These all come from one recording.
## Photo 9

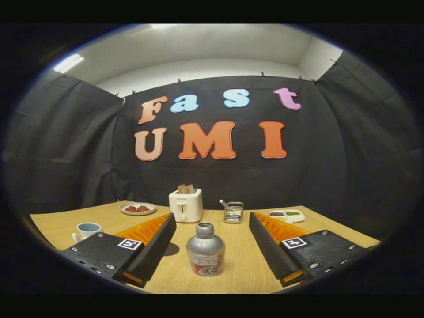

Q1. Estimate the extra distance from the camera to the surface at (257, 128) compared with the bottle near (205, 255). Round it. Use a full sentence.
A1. Measured from the camera, the surface at (257, 128) sits behind the bottle near (205, 255) by 69cm.

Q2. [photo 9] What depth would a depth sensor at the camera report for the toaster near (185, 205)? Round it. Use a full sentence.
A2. The toaster near (185, 205) is at a depth of 56cm.

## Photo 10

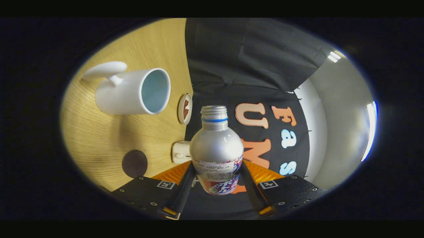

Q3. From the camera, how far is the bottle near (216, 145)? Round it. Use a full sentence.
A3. The image puts the bottle near (216, 145) at a depth of 10cm.

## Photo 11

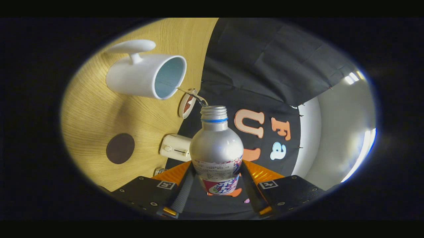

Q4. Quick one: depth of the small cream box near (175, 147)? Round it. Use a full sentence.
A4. The small cream box near (175, 147) has a depth from the camera of 43cm.

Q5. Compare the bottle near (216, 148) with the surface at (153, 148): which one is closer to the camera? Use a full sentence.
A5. Between the bottle near (216, 148) and the surface at (153, 148), the one more in the foreground is the bottle near (216, 148).

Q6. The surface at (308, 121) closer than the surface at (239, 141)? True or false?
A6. False.

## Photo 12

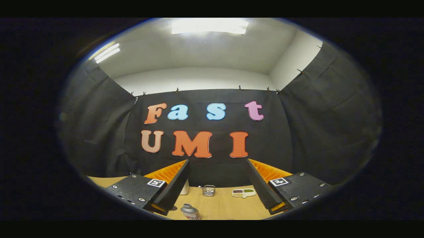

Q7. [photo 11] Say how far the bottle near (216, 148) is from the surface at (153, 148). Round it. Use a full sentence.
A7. The estimated distance from the surface at (153, 148) to the bottle near (216, 148) is 36cm.

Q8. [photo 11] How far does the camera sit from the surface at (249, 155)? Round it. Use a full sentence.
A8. The camera is separated from the surface at (249, 155) by 84cm.

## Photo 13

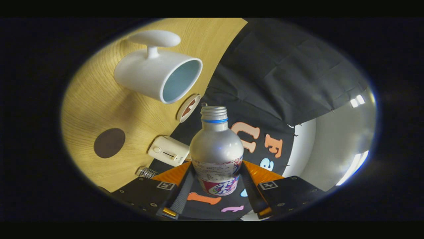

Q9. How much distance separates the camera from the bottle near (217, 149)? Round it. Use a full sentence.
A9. The camera sees the bottle near (217, 149) at a depth of 10cm.

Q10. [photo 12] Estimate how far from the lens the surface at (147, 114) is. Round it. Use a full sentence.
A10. The surface at (147, 114) has a depth from the camera of 113cm.

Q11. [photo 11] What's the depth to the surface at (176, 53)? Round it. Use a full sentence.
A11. The camera depth at the surface at (176, 53) is 23cm.

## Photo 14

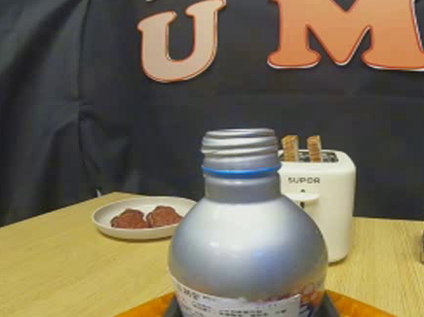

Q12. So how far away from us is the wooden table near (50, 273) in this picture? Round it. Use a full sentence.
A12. In camera coordinates, the wooden table near (50, 273) has a depth of 40cm.

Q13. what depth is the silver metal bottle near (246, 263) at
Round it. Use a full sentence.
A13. The silver metal bottle near (246, 263) is at a depth of 10cm.

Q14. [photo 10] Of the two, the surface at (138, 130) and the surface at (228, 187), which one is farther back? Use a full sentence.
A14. Of the surface at (138, 130) and the surface at (228, 187), the one farther from the camera is the surface at (138, 130).

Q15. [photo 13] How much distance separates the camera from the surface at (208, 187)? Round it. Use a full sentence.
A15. The range from the camera to the surface at (208, 187) is 12cm.

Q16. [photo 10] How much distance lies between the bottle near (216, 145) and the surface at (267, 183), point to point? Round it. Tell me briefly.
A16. Straight-line distance, the bottle near (216, 145) to the surface at (267, 183): 6cm.

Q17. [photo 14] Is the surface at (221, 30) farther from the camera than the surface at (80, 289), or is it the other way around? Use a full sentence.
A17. Ranking the surface at (221, 30) and the surface at (80, 289) by depth, the farther comes out as the surface at (221, 30).

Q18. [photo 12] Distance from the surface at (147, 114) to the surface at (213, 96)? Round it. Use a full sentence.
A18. The distance from the surface at (213, 96) to the surface at (147, 114) is 84cm.

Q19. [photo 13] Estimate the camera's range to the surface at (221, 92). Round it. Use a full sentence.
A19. Relative to the camera, the surface at (221, 92) sits at a depth of 93cm.

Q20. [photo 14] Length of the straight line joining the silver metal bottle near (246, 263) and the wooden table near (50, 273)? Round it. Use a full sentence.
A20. Taking depth into account, the silver metal bottle near (246, 263) and the wooden table near (50, 273) are 42cm apart.

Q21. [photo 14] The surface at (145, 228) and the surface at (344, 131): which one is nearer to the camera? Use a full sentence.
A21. Between the surface at (145, 228) and the surface at (344, 131), the lens is nearest to the surface at (145, 228).

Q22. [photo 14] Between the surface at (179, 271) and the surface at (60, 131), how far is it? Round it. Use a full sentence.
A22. The vector from the surface at (60, 131) to the surface at (179, 271) has a length of 91cm.

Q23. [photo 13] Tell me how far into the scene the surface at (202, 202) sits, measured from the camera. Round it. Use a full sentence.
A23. From the lens, the surface at (202, 202) is about 63cm away.

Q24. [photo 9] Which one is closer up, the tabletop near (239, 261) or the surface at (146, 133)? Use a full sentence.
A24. Checking the tabletop near (239, 261) against the surface at (146, 133), the one with less depth is the tabletop near (239, 261).

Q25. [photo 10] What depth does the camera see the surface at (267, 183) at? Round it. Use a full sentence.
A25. Measured from the camera, the surface at (267, 183) is 7cm away.

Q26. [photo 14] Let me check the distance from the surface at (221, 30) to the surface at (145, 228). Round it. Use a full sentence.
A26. Taking depth into account, the surface at (221, 30) and the surface at (145, 228) are 60cm apart.

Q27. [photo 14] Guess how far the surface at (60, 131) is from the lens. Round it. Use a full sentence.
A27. The surface at (60, 131) lies at roughly 89cm from the camera.

